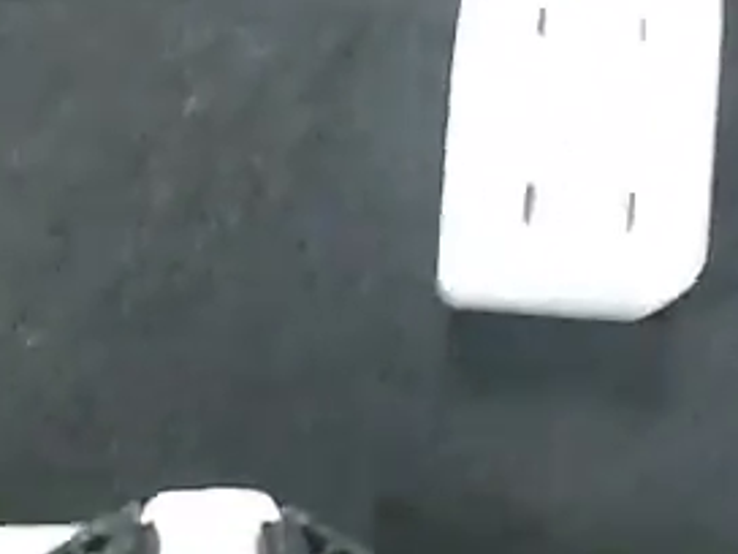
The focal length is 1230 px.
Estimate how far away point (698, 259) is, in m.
0.146
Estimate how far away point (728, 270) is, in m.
0.160
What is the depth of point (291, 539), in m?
0.130
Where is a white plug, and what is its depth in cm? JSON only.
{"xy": [587, 63], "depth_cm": 14.5}
